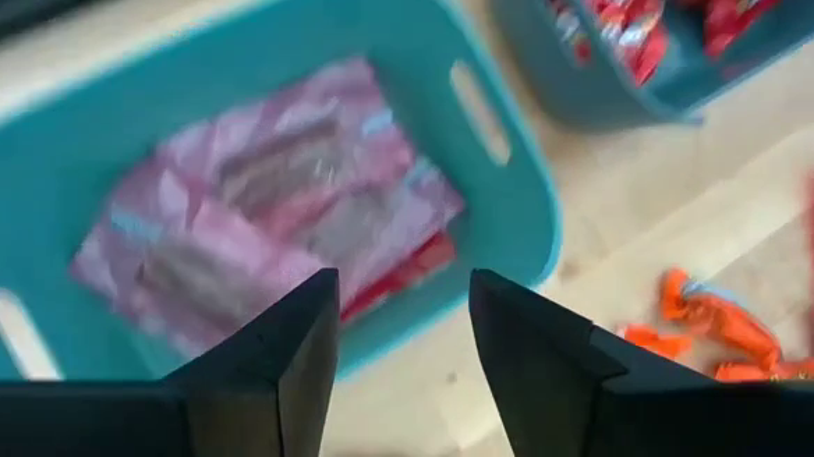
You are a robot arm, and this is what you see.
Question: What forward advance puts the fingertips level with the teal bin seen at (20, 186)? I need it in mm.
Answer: 68 mm

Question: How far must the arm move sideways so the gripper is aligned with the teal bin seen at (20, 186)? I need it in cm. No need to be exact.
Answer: Left 15 cm

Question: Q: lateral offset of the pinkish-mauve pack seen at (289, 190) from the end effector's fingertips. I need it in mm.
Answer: Left 51 mm

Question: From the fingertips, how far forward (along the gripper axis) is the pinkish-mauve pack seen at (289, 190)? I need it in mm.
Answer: 114 mm

